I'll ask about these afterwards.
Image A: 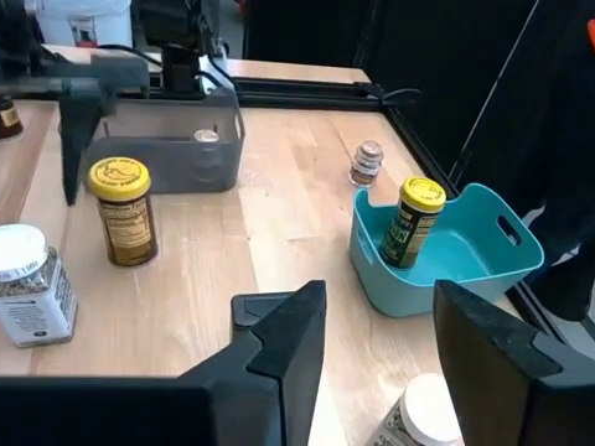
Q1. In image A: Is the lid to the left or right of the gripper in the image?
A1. left

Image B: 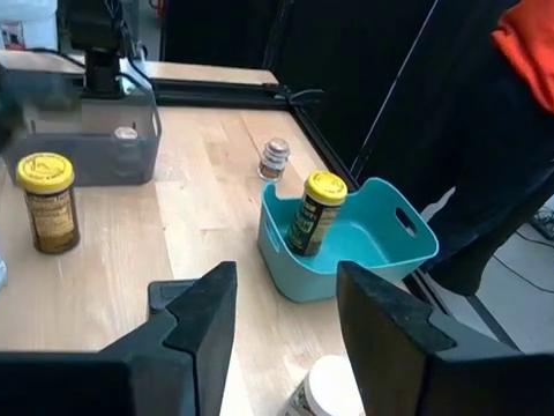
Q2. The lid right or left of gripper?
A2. left

